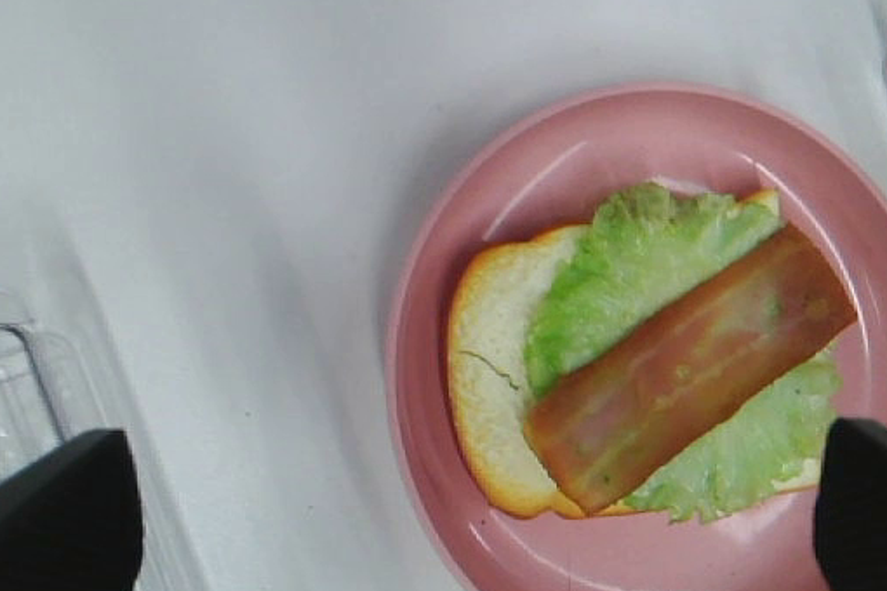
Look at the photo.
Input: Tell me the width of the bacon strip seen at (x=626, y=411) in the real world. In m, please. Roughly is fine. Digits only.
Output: 0.04
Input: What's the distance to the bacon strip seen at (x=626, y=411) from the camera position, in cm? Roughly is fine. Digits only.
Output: 29
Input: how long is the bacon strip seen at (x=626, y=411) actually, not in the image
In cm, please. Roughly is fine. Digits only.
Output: 12
